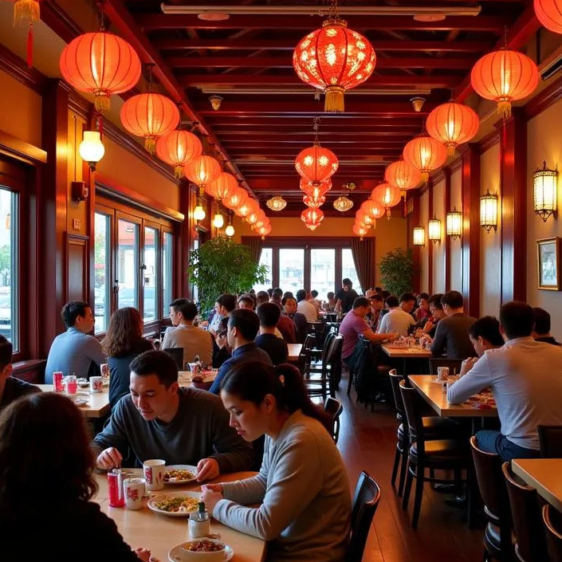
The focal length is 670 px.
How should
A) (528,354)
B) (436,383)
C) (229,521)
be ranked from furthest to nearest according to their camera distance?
(436,383) > (528,354) > (229,521)

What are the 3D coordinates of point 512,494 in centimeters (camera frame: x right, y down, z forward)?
(82, 76, 231)

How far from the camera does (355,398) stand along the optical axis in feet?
29.7

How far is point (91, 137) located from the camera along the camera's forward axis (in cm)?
584

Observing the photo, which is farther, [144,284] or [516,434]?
[144,284]

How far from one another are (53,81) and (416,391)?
12.8ft

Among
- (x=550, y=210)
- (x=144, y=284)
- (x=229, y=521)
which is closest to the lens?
(x=229, y=521)

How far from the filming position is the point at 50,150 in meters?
5.59

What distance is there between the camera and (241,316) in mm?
4507

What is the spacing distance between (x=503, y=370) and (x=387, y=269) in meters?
11.1

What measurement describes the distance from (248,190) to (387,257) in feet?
11.8

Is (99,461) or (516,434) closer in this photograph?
(99,461)

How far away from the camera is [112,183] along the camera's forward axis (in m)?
7.32

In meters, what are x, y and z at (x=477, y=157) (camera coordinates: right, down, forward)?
(2.72, -1.71, 9.36)

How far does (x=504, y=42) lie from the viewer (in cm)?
584

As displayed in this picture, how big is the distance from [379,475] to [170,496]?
338 cm

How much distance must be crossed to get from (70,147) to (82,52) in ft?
6.59

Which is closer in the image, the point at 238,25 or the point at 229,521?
the point at 229,521

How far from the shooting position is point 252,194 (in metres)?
16.3

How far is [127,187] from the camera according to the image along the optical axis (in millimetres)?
7935

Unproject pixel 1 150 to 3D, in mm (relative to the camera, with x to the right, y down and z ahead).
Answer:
(-1992, -928, 4833)

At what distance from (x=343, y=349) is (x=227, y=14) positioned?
4.66 m

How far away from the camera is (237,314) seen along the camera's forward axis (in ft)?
14.8
